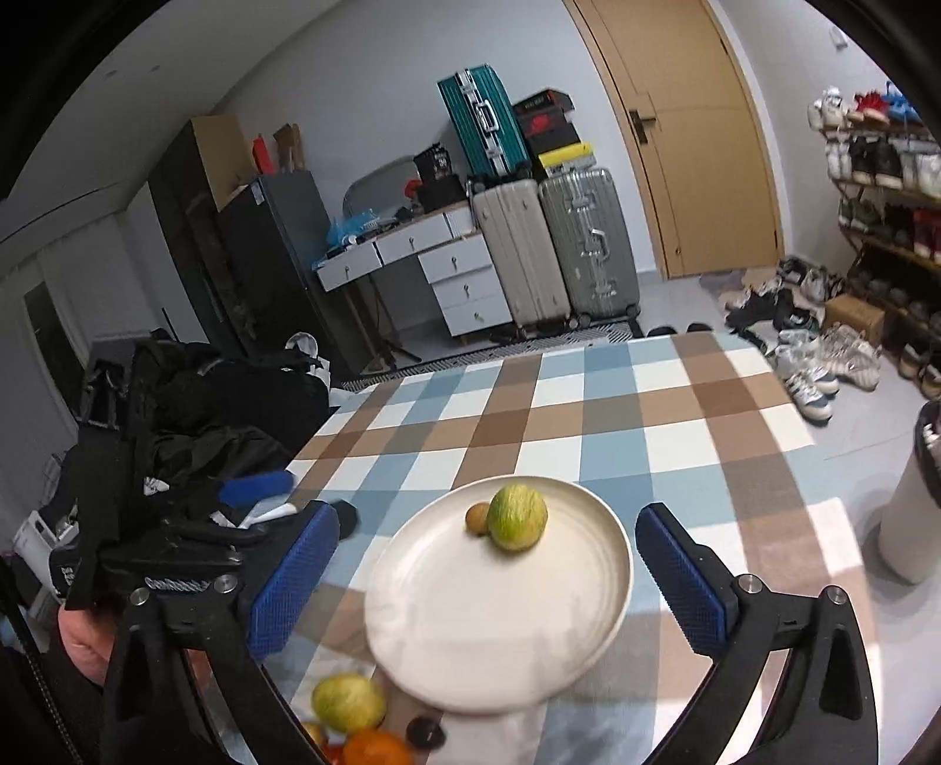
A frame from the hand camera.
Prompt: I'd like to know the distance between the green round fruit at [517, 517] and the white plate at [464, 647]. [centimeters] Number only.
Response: 10.4

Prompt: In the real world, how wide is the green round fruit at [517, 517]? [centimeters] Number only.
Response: 4.5

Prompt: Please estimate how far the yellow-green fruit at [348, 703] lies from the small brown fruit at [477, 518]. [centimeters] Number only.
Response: 17.8

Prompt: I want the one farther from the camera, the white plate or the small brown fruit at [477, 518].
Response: small brown fruit

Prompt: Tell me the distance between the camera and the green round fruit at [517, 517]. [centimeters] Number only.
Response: 25.3

